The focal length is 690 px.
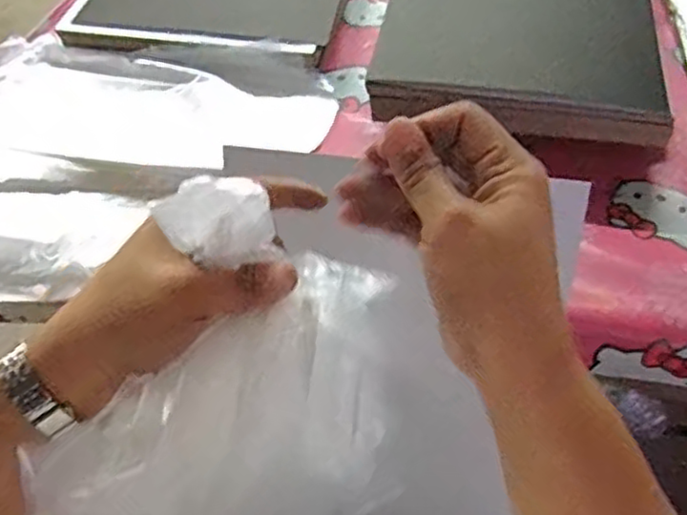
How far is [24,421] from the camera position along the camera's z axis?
329 mm

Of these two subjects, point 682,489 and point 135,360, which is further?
point 682,489

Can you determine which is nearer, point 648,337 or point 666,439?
point 648,337

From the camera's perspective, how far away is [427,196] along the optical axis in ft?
0.98

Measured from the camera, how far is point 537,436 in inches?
11.15

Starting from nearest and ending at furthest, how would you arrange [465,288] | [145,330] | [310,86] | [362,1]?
1. [465,288]
2. [145,330]
3. [310,86]
4. [362,1]

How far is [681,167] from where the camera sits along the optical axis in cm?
60.0

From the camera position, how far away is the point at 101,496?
305mm

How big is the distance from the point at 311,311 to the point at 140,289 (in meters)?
0.08

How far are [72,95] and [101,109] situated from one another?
3.0 cm

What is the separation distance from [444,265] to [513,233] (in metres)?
0.03

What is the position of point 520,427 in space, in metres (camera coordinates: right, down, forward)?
(0.077, 0.074, 0.286)

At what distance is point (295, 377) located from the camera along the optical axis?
1.082 ft

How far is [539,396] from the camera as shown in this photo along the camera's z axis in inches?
11.03

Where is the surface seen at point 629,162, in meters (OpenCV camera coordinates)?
(0.260, -0.085, 0.607)

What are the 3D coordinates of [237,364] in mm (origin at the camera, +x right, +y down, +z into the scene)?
(-48, 50, 321)

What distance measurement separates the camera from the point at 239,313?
33.4cm

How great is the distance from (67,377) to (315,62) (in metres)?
0.44

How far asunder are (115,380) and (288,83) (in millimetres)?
424

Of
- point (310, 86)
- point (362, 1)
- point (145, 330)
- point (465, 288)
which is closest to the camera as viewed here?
point (465, 288)

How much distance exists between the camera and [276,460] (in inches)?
13.50

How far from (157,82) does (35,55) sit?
13.3cm

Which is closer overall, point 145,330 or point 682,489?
point 145,330
